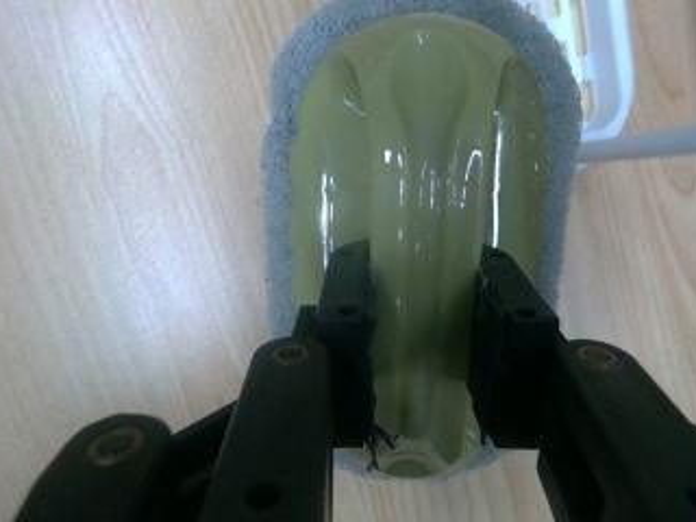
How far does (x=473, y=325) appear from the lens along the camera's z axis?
0.305ft

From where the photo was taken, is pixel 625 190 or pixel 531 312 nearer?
pixel 531 312

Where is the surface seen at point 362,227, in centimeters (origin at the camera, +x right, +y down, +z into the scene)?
(0.3, -0.7, 10.3)

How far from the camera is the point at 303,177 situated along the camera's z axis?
108 mm

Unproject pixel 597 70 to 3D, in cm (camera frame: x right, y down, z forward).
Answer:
(10.1, -7.7, 18.6)

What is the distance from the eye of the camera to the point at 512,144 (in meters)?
0.100

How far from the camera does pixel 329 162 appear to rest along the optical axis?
10.2cm

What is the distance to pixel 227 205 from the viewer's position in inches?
7.24

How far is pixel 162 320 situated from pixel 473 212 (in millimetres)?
141

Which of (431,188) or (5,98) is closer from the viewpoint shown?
(431,188)

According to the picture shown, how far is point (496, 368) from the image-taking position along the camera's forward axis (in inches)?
3.10

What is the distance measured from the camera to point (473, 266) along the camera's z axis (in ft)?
0.306

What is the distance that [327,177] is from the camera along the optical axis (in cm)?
10.4

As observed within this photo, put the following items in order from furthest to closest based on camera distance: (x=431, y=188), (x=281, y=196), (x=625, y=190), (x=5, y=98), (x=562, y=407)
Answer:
1. (x=625, y=190)
2. (x=5, y=98)
3. (x=281, y=196)
4. (x=431, y=188)
5. (x=562, y=407)

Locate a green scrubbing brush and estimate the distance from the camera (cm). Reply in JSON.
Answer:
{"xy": [418, 131], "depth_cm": 9.0}

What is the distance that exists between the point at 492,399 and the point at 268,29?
154 mm

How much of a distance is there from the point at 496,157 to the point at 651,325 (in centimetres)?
16.5

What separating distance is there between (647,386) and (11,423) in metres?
0.219
